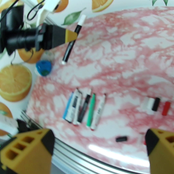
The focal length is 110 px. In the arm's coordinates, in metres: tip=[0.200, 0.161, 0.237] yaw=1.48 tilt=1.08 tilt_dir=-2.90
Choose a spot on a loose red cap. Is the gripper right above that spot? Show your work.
Loose red cap: pixel (166, 108)
Spot straight below the gripper: (146, 135)
Gap right in the image ≈ 0.066 m
Gap up in the image ≈ 0.062 m
Image right, in the arm's axes = (cos(yaw), sin(yaw)) = (cos(1.48), sin(1.48)) = (0.091, 0.996)
Image up, in the arm's axes = (-sin(yaw), cos(yaw)) = (-0.996, 0.091)
Move = gap right × image right + gap up × image up = 0.066 × (0.091, 0.996) + 0.062 × (-0.996, 0.091) = (-0.056, 0.071) m
Goal = tip + move = (0.200, 0.161) + (-0.056, 0.071) = (0.144, 0.232) m
Distance to move = √((-0.056)² + 0.071²) = 0.090 m
Lined up (within 0.02 m)? 0.090 ≥ 0.02, so no
